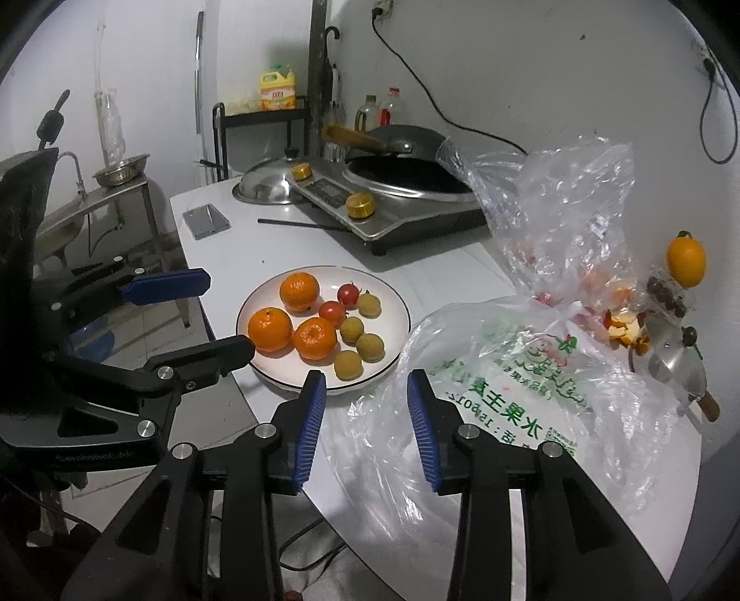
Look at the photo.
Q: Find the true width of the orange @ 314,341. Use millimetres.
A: Around 41 mm.
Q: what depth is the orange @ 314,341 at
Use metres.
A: Around 0.252 m.
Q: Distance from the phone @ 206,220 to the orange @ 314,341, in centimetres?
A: Around 43.6 cm.
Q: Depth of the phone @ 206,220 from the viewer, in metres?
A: Around 0.510 m.
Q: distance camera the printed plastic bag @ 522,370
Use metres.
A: Around 0.283 m.
